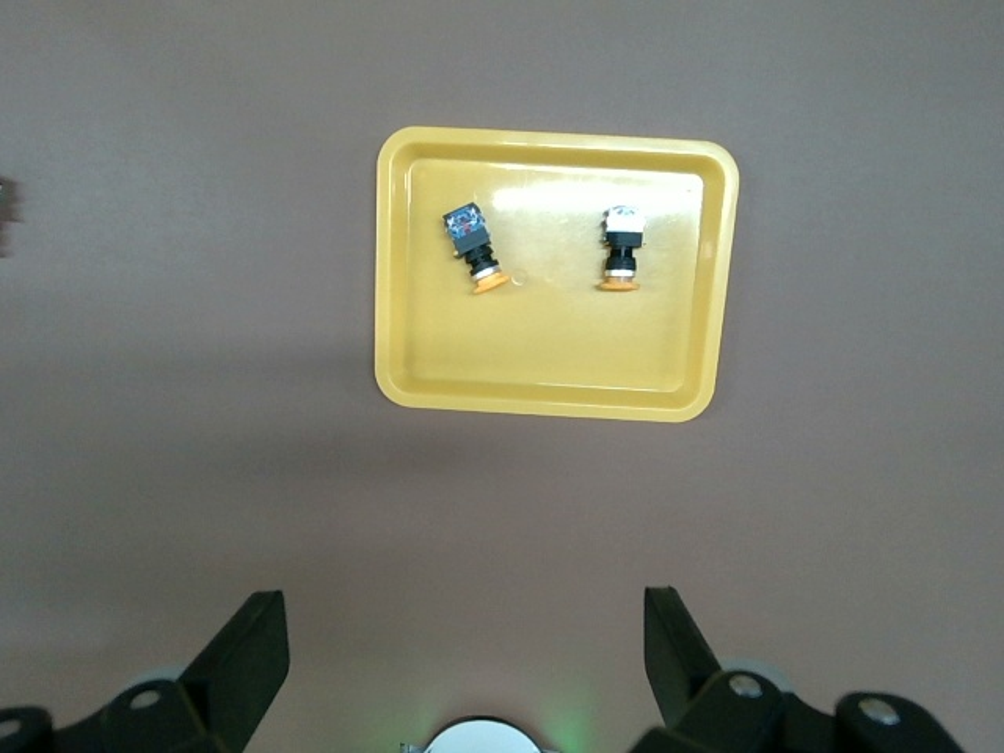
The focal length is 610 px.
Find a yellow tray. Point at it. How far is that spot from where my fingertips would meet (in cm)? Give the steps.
Where the fingertips would meet: pixel (465, 600), depth ≈ 16.4 cm
Yellow tray: pixel (549, 345), depth ≈ 61.2 cm
Forward = object depth − fingertip depth = 61.2 − 16.4 = 44.8 cm
Right of the fingertips ≈ 5.5 cm
Down from the fingertips ≈ -9.3 cm
Distance = √(forward² + right² + down²) = √(44.8² + 5.5² + (-9.3)²) = 46.1 cm
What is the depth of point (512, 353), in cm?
61.5
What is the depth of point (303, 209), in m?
0.595
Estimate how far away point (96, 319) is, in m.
0.623
